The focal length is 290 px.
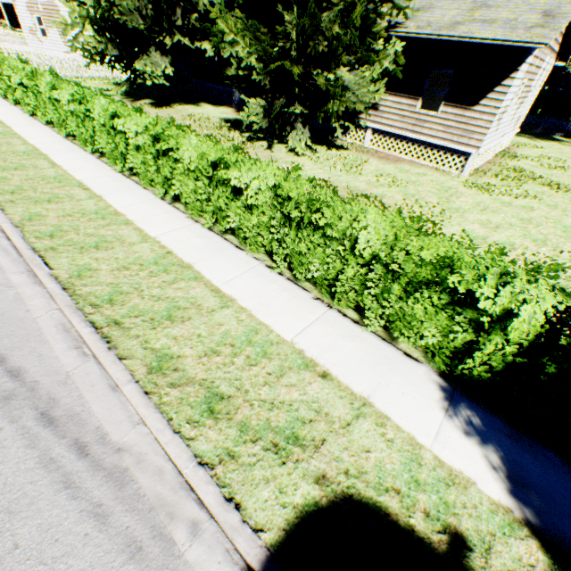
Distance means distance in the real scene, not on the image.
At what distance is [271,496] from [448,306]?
123 inches

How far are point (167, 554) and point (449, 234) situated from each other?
29.0ft

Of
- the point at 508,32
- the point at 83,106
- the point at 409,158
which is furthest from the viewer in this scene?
the point at 409,158

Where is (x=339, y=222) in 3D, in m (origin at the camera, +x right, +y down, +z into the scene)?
(0.81, -0.94, 4.27)

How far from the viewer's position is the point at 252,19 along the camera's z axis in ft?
41.1

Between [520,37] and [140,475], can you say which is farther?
[520,37]

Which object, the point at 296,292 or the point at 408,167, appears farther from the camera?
the point at 408,167

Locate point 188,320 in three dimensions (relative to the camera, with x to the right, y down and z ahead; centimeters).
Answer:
(-155, 56, 456)

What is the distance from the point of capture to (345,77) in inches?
418

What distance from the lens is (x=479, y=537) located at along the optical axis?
9.22 ft

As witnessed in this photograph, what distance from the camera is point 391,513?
289 cm

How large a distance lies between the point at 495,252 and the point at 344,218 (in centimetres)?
213

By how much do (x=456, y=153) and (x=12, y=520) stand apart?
16209 mm

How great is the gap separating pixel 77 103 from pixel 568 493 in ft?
46.2

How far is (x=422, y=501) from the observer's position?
2.99m

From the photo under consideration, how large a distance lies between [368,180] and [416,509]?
10.4m

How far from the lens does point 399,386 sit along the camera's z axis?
159 inches

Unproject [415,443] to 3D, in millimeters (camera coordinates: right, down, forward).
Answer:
(1565, 1909, 3441)

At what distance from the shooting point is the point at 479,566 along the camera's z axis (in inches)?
104

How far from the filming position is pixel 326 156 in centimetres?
1288

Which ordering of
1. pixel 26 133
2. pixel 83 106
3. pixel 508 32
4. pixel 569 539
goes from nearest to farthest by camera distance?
pixel 569 539 < pixel 83 106 < pixel 508 32 < pixel 26 133

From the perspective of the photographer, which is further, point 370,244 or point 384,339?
point 384,339

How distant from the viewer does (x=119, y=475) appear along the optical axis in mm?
2996
